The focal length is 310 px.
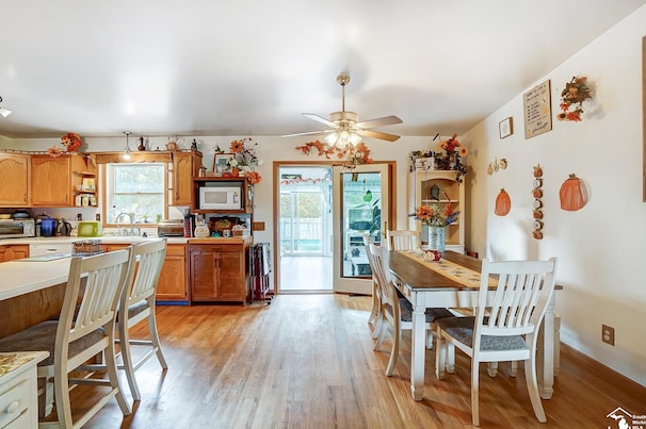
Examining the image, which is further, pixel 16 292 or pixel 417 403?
pixel 417 403

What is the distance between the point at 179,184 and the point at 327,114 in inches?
88.6

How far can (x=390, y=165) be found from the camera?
4.53m

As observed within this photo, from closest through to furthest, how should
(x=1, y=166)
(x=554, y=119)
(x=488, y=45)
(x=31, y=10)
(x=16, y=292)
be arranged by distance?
1. (x=16, y=292)
2. (x=31, y=10)
3. (x=488, y=45)
4. (x=554, y=119)
5. (x=1, y=166)

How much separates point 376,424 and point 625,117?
8.20ft

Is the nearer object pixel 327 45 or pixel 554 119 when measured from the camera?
pixel 327 45

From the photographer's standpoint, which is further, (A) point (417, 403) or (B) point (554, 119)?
(B) point (554, 119)

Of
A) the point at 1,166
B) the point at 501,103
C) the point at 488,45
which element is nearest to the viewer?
the point at 488,45

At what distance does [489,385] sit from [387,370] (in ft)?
2.29

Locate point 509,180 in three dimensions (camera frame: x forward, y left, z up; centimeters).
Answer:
(340, -206, 38)

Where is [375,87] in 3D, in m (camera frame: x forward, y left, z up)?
(2.90, -0.50, 1.19)

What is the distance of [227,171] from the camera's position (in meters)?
4.29

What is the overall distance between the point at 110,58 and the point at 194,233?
7.83 feet

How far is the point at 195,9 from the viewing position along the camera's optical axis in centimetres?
183

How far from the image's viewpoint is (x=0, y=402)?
1041 mm

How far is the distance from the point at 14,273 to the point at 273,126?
115 inches

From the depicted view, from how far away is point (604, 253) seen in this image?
7.12ft

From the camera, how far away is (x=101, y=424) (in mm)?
1818

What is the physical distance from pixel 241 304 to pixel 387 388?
242cm

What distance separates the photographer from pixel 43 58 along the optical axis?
2385 millimetres

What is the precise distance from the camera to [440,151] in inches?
175

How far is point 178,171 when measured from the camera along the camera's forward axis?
14.0 ft

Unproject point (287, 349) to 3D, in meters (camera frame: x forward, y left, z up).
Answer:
(2.74, 0.31, -1.18)
